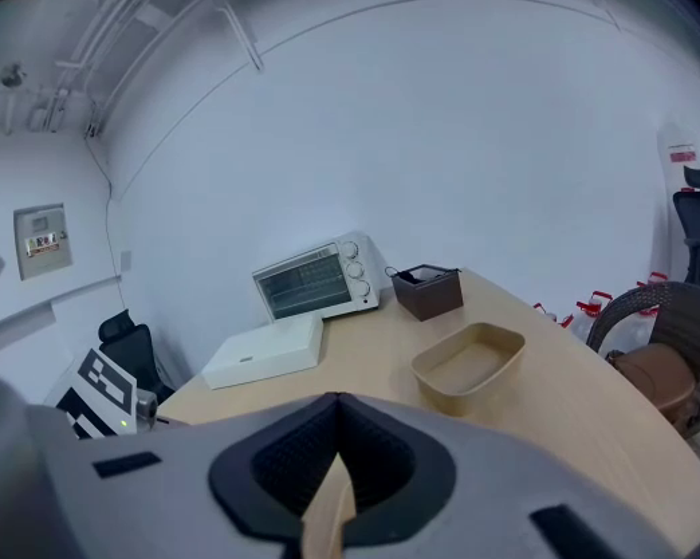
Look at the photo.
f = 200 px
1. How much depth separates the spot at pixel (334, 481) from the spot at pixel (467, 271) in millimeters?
578 millimetres.
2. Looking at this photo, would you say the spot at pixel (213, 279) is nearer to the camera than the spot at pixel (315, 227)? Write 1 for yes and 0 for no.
0
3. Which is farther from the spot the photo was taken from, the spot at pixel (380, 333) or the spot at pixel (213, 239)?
The spot at pixel (213, 239).
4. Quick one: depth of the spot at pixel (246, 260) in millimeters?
964 millimetres.
